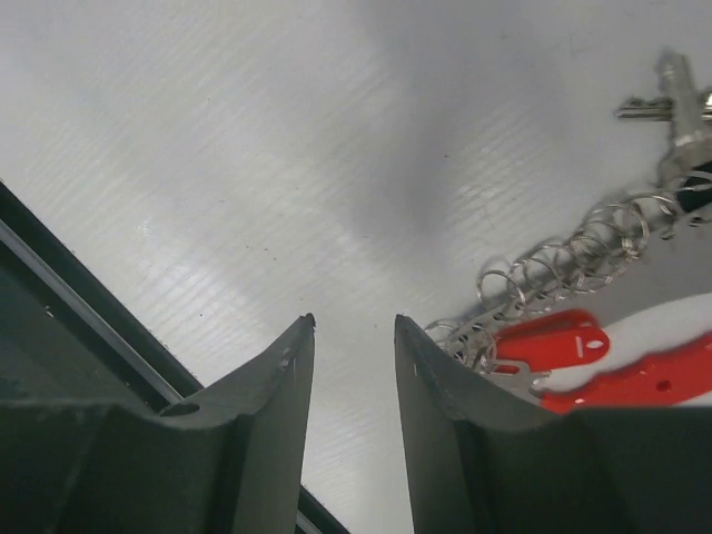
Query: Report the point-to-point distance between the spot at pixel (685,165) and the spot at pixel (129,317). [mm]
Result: 255 millimeters
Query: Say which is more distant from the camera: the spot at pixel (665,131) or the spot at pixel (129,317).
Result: the spot at pixel (129,317)
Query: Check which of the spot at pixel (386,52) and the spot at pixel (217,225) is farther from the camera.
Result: the spot at pixel (217,225)
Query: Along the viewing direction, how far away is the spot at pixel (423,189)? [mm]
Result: 176 millimeters
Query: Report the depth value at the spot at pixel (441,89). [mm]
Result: 159 millimeters
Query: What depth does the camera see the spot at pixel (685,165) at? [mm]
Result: 159 millimeters
